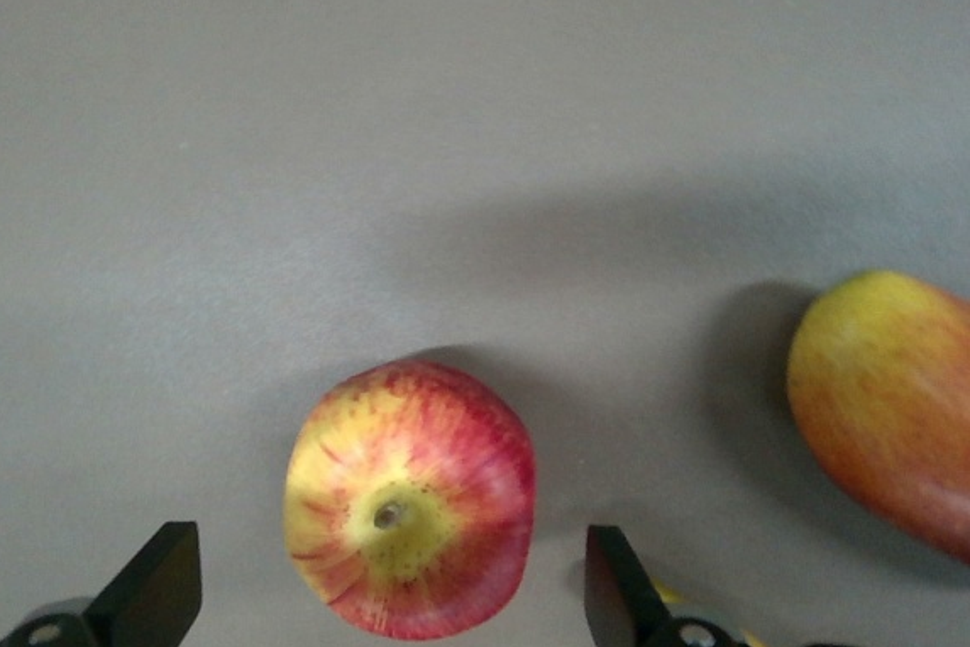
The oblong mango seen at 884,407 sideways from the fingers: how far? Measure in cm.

12.2 cm right

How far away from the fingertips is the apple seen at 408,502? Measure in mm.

15 mm

